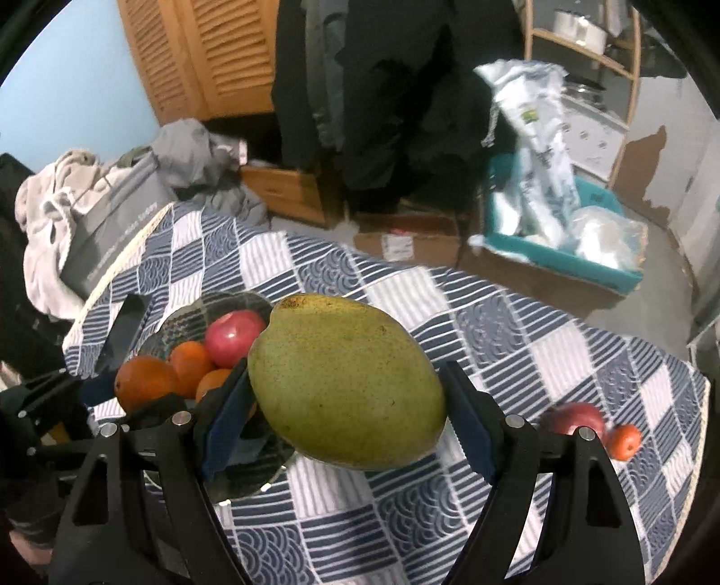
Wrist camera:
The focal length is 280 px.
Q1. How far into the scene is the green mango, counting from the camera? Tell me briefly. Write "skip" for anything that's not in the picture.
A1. It's about 8.4 cm away.

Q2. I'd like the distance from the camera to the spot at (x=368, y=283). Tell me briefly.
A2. Close to 31.8 cm.

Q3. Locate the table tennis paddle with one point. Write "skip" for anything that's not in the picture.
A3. skip

